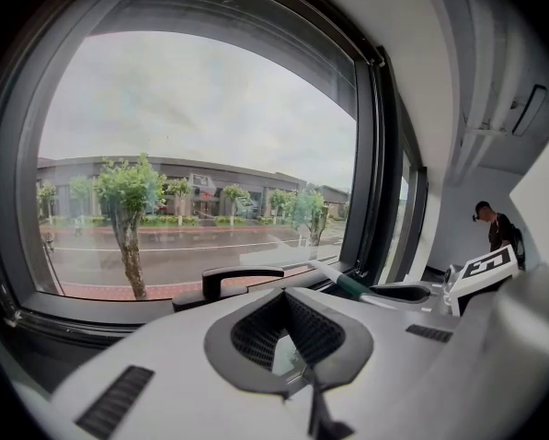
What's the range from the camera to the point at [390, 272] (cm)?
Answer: Around 142.3 cm.
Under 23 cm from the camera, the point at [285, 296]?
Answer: Yes.
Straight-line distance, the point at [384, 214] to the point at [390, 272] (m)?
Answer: Around 1.786 m.
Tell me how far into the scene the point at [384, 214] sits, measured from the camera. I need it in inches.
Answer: Around 12.8 in.
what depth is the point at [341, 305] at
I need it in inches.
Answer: Around 2.8 in.
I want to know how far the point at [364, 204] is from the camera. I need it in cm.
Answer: Around 34.7 cm.
